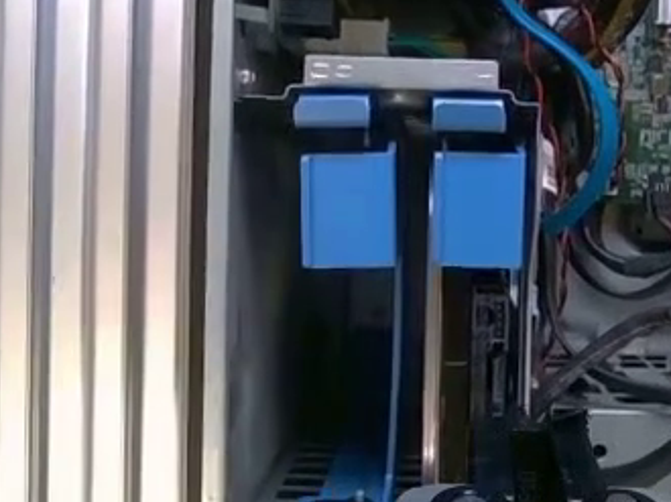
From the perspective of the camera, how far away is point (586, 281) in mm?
318

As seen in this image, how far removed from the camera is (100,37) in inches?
13.48

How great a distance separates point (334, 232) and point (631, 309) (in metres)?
0.19

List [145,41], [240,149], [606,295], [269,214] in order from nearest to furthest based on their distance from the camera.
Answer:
[240,149] < [269,214] < [606,295] < [145,41]

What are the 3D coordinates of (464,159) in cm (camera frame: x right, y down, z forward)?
(2.9, -2.1, 17.9)

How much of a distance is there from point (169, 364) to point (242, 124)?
0.618 ft

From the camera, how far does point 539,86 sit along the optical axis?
24.1 cm

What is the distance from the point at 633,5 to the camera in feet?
0.80

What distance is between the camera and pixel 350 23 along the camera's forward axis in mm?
232

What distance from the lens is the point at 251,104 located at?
0.18m

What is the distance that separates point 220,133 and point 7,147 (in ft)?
0.68

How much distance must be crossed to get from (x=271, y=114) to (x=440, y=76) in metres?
0.04

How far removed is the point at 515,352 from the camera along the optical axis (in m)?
0.19

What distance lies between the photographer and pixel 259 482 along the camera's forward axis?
0.756ft

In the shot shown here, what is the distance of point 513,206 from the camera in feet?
0.59

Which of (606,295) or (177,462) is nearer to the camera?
(606,295)

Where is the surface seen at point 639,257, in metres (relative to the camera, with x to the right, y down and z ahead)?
(0.120, 0.003, 0.307)

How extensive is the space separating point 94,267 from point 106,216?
0.02m

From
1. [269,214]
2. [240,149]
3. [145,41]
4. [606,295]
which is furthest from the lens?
[145,41]

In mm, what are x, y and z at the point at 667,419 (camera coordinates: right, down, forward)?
(100, 51, 235)

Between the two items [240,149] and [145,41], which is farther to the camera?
[145,41]

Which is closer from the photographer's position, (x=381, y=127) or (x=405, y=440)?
(x=381, y=127)

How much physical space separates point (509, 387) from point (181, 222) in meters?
0.19
